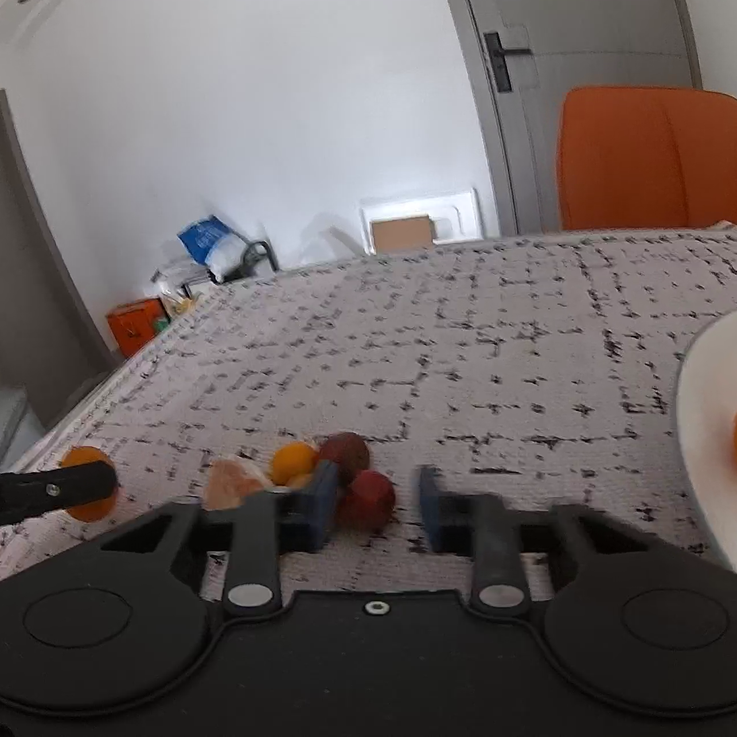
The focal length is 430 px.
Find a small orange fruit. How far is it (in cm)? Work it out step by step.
Position in the image: (293, 461)
Edge pixels: (268, 476), (316, 449)
Span in the image = √((316 - 268)² + (476 - 449)²) = 55 px
Real span ≈ 2.6 cm
Distance = focal length · real span / span in the image = 430 · 2.6 / 55 = 20.3 cm
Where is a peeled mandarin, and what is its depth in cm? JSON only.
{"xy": [233, 482], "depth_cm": 18.5}
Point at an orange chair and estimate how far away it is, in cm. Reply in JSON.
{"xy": [674, 163], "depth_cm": 48.9}
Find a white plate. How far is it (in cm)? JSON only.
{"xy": [720, 542], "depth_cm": 8.0}
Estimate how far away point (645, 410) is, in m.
0.173
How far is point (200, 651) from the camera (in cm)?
4.3
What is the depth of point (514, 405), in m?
0.202
